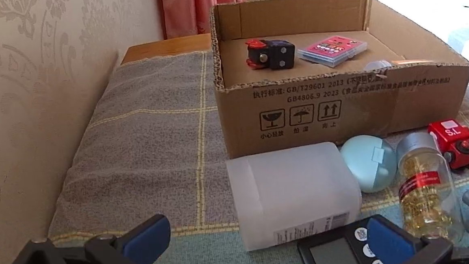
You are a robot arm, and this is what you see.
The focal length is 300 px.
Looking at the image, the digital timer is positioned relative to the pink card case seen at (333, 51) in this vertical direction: down.
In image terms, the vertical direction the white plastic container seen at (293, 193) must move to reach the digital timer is down.
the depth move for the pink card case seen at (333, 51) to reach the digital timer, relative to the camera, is closer
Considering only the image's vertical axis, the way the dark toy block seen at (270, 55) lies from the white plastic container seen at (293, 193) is up.
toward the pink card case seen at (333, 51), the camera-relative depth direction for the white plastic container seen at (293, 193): farther
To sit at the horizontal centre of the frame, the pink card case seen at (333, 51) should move left.
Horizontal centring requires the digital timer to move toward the left.
